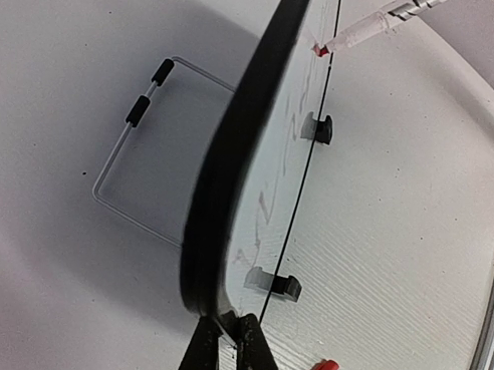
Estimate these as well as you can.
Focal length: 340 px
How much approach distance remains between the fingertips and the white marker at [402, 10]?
Looks like 8.1 cm.

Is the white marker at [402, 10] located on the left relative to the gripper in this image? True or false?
False.

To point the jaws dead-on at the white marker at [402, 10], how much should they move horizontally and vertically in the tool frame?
The gripper should go 7.4 cm right and 8.8 cm up.

